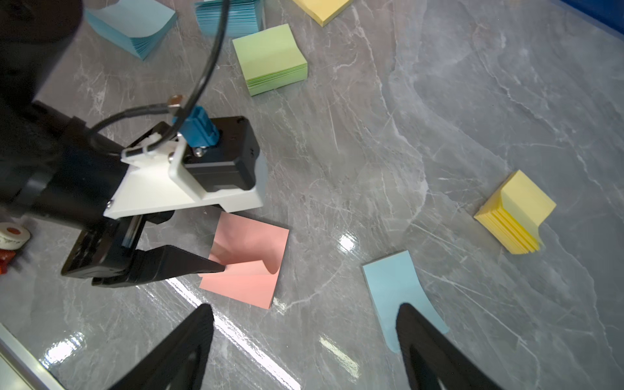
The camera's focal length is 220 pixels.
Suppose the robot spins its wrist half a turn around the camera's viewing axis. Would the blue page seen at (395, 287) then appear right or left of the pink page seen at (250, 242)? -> Left.
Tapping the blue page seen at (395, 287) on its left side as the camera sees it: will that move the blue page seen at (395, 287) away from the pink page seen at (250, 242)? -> Yes.
